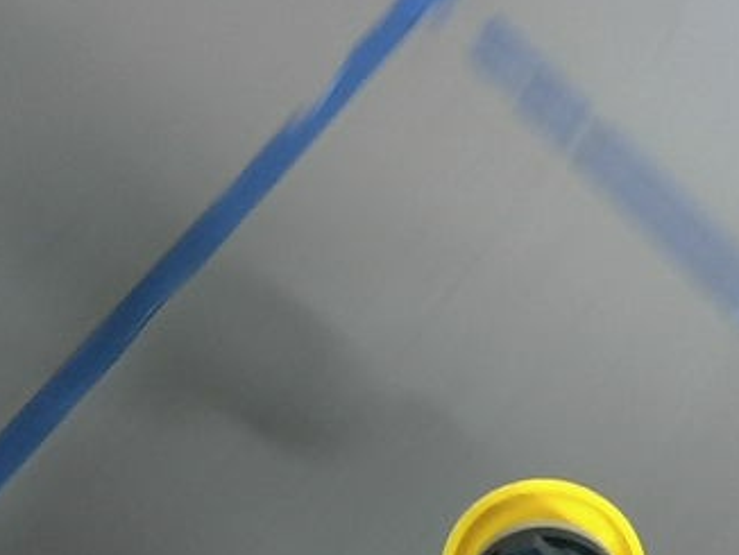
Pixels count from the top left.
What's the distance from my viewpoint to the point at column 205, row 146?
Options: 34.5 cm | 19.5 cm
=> 34.5 cm
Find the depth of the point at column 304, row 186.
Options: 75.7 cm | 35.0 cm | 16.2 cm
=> 35.0 cm
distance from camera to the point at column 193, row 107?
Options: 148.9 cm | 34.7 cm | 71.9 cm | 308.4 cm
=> 34.7 cm
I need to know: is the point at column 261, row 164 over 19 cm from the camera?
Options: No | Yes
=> Yes
